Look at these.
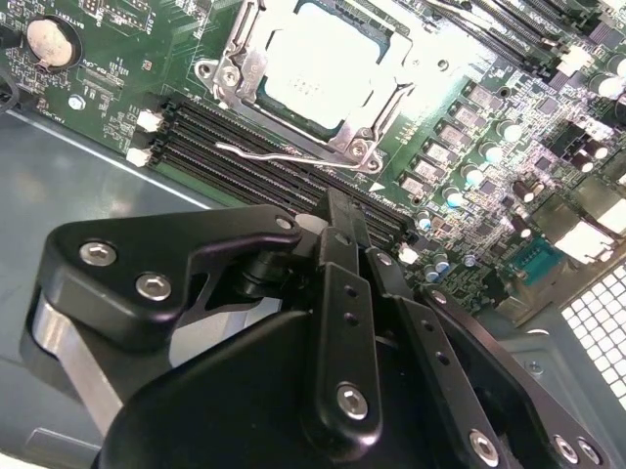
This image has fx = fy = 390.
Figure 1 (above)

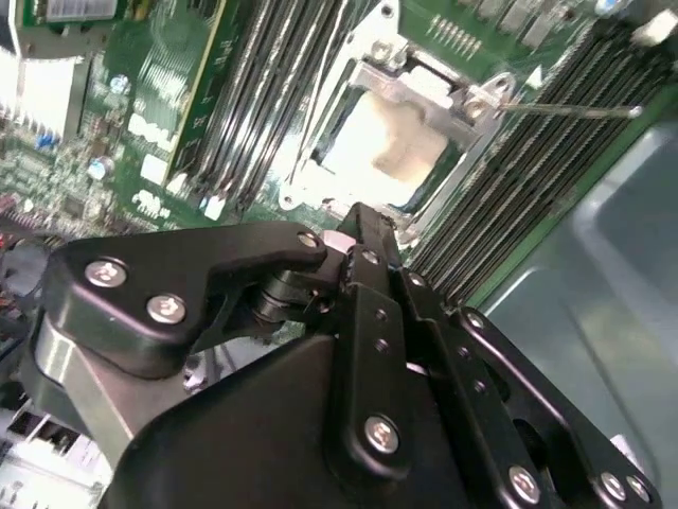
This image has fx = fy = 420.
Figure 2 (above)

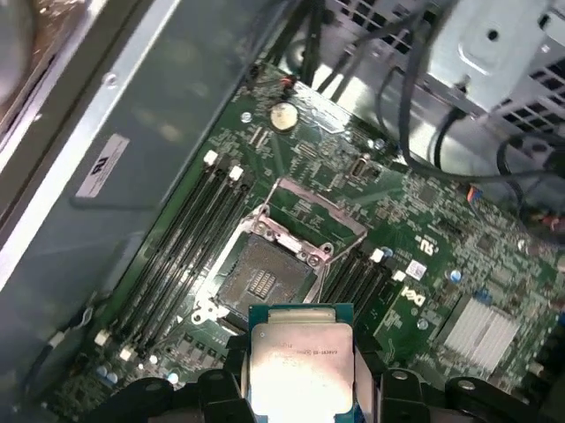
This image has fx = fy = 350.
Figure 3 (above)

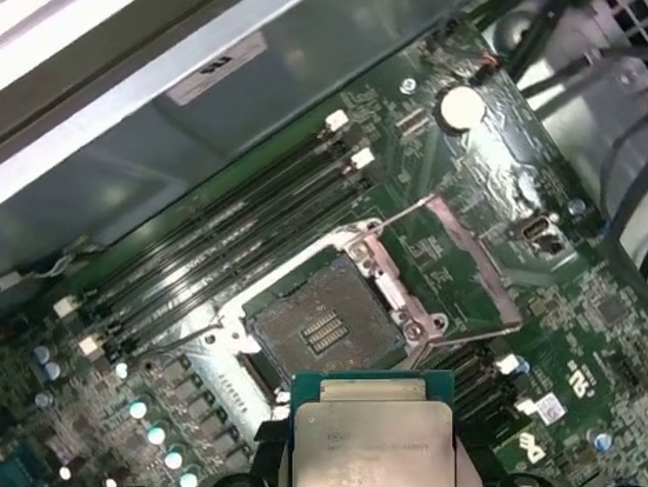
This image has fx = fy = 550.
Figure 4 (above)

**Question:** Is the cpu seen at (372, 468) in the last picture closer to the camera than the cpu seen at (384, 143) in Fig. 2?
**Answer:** yep

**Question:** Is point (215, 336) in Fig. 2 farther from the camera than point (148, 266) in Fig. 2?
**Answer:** yep

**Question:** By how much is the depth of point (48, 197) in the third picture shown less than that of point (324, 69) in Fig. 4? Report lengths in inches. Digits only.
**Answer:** 4.3

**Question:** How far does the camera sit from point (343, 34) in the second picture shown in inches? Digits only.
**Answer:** 6.8

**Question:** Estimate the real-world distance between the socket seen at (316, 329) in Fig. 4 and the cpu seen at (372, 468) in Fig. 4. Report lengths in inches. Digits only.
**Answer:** 4.8

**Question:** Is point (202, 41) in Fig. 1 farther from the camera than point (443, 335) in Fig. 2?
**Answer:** yep

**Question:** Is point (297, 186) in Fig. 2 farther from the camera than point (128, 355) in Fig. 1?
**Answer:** yep

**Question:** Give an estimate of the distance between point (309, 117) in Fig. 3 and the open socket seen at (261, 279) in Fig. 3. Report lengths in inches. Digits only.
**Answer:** 5.0

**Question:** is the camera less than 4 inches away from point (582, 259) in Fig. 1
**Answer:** nope

